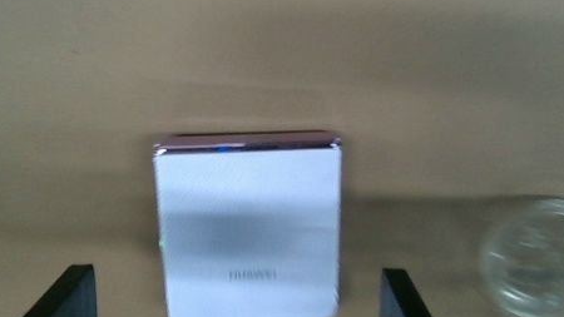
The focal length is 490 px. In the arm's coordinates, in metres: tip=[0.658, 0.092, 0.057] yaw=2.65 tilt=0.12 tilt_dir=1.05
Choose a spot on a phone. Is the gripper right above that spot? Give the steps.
Phone: at (248, 233)
Going straight down, the gripper lands at: (249, 218)
Offset right in the picture ≈ 0.000 m
Offset up in the picture ≈ -0.008 m
Picture right, in the arm's axes = (cos(yaw), sin(yaw)) = (cos(2.65), sin(2.65)) = (-0.882, 0.472)
Picture up, in the arm's axes = (-sin(yaw), cos(yaw)) = (-0.472, -0.882)
Move = offset right · picture right + offset up · picture up = 0.000 · (-0.882, 0.472) + (-0.008) · (-0.472, -0.882) = (0.004, 0.007) m
Goal = tip + move = (0.658, 0.092) + (0.004, 0.007) = (0.662, 0.099) m
Distance to move = √(0.004² + 0.007²) = 0.008 m
Lined up (within 0.02 m)? 0.008 < 0.02, so yes
